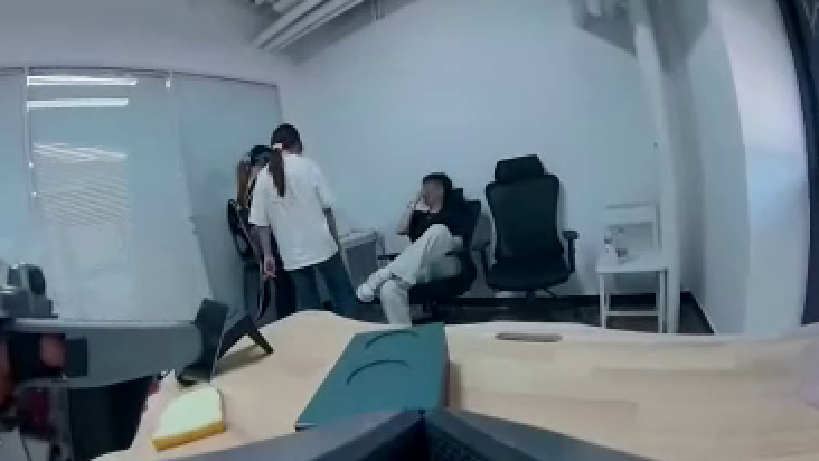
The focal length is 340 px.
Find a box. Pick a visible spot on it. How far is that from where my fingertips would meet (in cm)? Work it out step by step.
Where the fingertips would meet: pixel (406, 404), depth ≈ 10.7 cm
Box: pixel (381, 370), depth ≈ 41.2 cm
Forward = object depth − fingertip depth = 41.2 − 10.7 = 30.5 cm
Right of the fingertips ≈ -5.1 cm
Down from the fingertips ≈ 10.5 cm
Straight-line distance = √(forward² + right² + down²) = √(30.5² + (-5.1)² + 10.5²) = 32.7 cm
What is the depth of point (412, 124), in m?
2.741
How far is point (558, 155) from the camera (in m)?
2.275
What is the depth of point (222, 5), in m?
2.505
